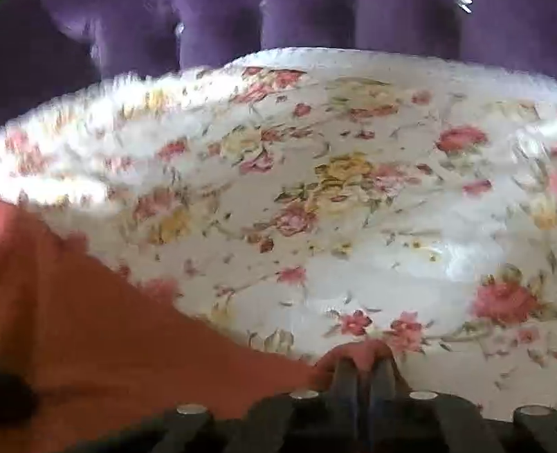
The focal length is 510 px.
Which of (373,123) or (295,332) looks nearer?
(295,332)

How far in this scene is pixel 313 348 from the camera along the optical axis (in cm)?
17.6

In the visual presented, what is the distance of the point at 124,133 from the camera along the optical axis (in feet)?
1.33

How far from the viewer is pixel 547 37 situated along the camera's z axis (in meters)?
0.28

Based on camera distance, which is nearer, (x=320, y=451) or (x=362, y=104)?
(x=320, y=451)

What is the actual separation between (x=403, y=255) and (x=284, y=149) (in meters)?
0.12

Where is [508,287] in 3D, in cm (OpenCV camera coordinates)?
(8.1, 2.2, 17.0)

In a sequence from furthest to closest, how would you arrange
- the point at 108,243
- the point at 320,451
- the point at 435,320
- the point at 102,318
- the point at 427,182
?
the point at 108,243
the point at 427,182
the point at 102,318
the point at 435,320
the point at 320,451

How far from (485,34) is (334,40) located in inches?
5.25

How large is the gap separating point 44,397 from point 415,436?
0.15m

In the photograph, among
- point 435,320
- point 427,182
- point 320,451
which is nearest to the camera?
point 320,451

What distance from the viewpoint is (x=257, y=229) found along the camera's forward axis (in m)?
0.24

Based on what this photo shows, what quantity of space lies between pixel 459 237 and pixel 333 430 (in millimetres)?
129

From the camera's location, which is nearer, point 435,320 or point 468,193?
point 435,320

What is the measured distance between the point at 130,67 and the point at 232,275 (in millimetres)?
389

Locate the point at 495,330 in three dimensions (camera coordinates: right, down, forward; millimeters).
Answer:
(71, 35, 159)

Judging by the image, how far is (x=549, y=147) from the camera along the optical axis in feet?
0.72

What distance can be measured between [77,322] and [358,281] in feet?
0.38

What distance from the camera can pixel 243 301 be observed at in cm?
20.4

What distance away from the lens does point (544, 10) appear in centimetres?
27.2

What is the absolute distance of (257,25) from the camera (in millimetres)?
453

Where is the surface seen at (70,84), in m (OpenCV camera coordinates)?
(-0.237, -0.157, 0.533)

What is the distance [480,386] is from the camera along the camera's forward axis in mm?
145
